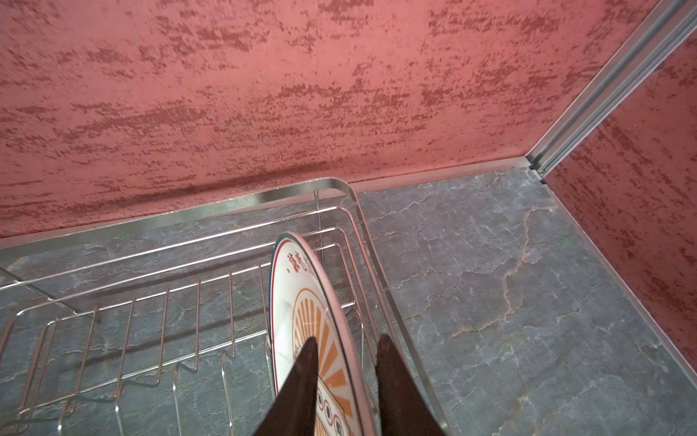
How far is point (97, 383) from where the picture was taken? 22.2 centimetres
Is the camera more than 50 centimetres away from point (433, 45)? Return a boolean. false
Kindly provide the distance between point (433, 45) and point (471, 376). 30.1 centimetres
Range to point (471, 376)? 23.8 centimetres
Which is further into the scene, point (290, 276) or point (99, 299)? point (99, 299)
From the camera, how far is point (547, 41)? 26.0 centimetres
